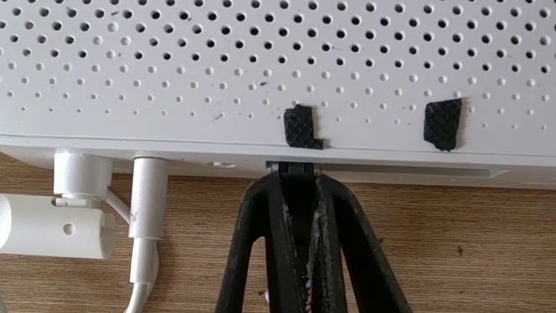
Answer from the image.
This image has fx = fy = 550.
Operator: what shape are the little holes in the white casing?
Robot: the little holes are round.
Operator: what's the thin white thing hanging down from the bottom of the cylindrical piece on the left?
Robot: it's a white cable coming out of a plug.
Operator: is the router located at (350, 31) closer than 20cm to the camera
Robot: Yes
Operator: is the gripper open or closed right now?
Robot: it looks closed
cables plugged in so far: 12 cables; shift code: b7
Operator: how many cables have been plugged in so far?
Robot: 12 cables
